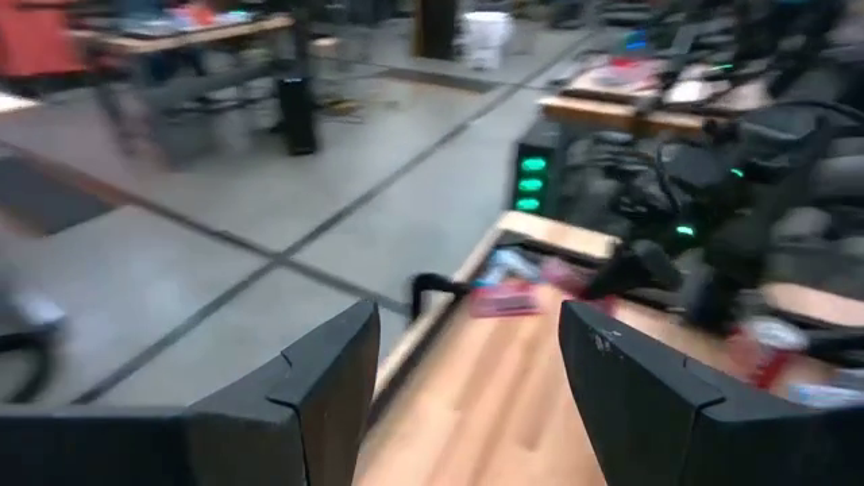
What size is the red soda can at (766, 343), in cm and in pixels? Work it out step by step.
Physical size ≈ 7.6 cm
Edges: (742, 370), (786, 322)
Apparent size = √((786 − 742)² + (370 − 322)²) = 65 px
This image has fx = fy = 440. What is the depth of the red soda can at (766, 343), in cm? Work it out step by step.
Depth = focal length × physical size / apparent size = 440 × 7.6 / 65 = 51.4 cm
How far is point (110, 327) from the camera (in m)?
1.89
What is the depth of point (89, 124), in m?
3.89
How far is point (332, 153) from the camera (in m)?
3.46
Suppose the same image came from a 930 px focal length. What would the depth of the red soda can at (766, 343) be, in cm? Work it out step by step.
Depth = focal length × physical size / apparent size = 930 × 7.6 / 65 = 108.7 cm
